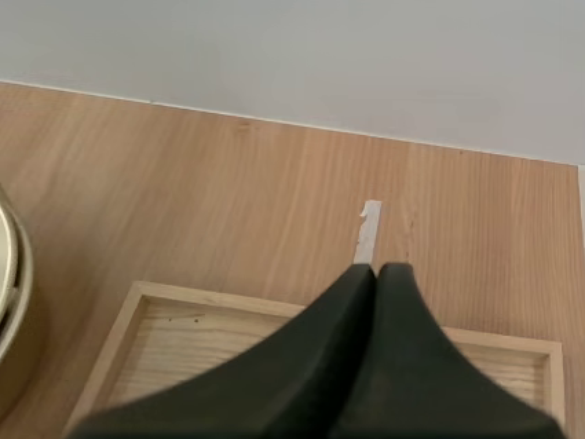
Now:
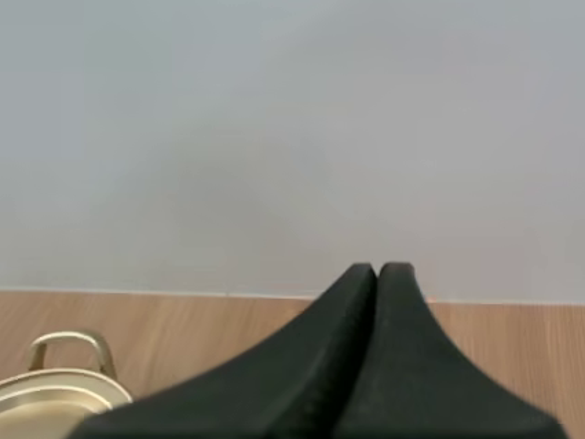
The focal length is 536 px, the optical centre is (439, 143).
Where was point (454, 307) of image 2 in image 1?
[412, 147]
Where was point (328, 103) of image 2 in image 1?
out of view
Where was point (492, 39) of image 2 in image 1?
out of view
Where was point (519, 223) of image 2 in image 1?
[504, 59]
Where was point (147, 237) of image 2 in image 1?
[43, 19]
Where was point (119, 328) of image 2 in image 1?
[17, 125]
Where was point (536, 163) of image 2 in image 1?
out of view
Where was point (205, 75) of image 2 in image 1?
out of view
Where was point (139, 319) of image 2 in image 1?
[43, 118]
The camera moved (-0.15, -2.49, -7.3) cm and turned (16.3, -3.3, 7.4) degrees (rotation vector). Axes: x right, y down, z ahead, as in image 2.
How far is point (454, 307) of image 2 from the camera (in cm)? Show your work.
In image 1: (412, 147)
Lens distortion: small
Without the rotation = (412, 147) rotated by (-16.3, 3.3, -7.4) degrees = (453, 305)
Parallax in y = 305 - 307 = -2 px, too small to triangulate
Depth by eye ≈ 48.1 cm
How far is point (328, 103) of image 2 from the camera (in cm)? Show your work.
In image 1: out of view, so can't triangulate
Depth by eye ≈ 35.8 cm
